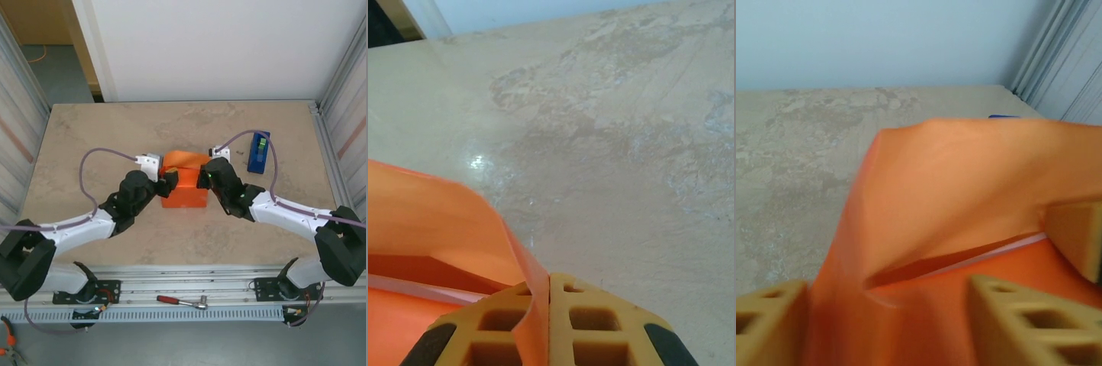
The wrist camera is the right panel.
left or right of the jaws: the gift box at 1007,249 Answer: Looks like right.
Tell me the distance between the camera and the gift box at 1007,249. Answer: 0.143m or so.
